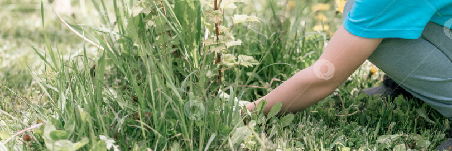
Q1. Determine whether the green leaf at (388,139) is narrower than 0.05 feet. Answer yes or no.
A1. no

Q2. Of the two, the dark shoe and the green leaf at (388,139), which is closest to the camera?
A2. green leaf

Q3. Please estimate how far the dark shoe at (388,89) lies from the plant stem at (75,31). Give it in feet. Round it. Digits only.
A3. 3

